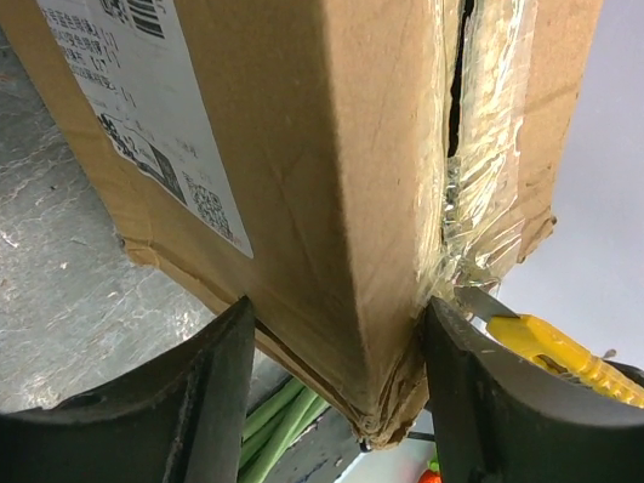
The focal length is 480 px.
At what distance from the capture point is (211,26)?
77 mm

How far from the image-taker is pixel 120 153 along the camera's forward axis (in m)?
0.14

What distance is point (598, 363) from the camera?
0.460ft

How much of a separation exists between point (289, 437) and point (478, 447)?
24.8 centimetres

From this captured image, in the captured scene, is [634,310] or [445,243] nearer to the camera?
[445,243]

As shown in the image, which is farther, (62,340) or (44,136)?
(62,340)

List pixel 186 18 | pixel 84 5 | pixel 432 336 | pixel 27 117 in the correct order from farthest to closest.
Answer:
pixel 27 117
pixel 432 336
pixel 84 5
pixel 186 18

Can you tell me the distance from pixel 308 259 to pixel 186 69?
1.68 inches

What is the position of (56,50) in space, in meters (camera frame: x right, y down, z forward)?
(-0.069, -0.050, 0.127)

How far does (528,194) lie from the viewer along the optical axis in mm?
153

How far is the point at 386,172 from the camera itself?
8.5 cm

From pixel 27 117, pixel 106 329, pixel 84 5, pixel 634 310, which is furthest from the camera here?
pixel 634 310

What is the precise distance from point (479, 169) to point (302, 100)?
0.219 feet

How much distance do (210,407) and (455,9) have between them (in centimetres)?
9.0

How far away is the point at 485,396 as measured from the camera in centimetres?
8.1

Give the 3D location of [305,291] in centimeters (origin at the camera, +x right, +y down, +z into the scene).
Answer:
(-0.4, 1.1, 10.8)

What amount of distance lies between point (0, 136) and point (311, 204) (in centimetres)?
12.3

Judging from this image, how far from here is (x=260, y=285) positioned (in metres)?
0.13

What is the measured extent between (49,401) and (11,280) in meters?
0.06

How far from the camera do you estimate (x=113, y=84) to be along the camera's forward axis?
117 millimetres

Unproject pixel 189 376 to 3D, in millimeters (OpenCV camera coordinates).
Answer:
(-24, 25, 88)

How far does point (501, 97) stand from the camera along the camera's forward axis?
0.12 meters

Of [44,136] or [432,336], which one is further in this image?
[44,136]
